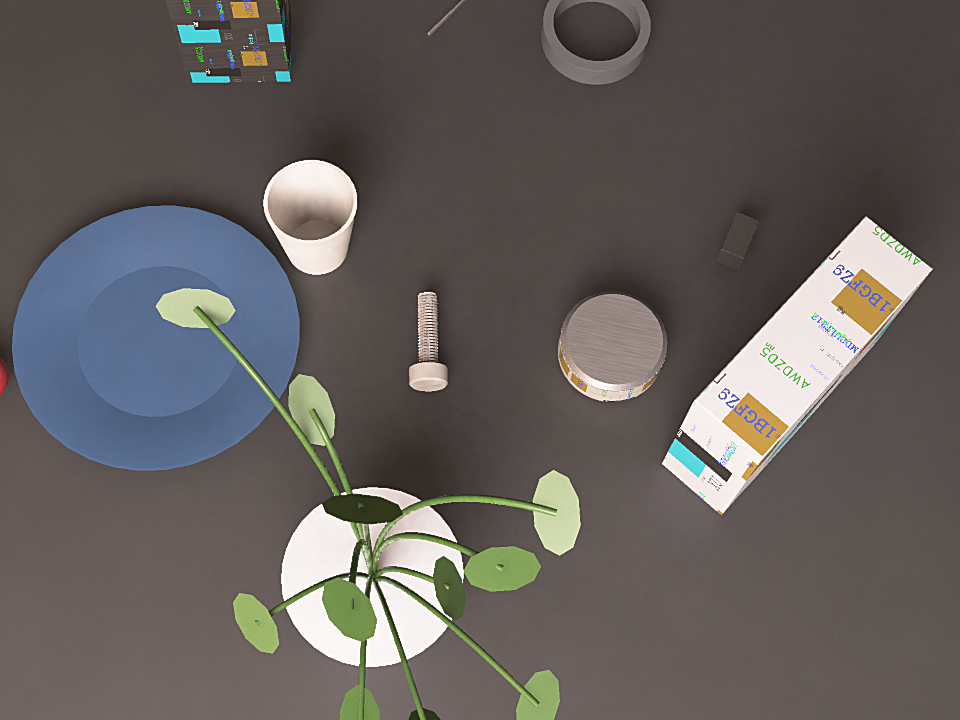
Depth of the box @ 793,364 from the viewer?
~42.2 inches
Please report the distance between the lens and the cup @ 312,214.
~49.5 inches
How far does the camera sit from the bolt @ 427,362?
~47.0 inches
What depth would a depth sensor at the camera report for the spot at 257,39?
~49.2 inches
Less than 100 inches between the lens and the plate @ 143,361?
yep
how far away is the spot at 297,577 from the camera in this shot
~41.3 inches
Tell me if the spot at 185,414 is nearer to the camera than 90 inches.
yep
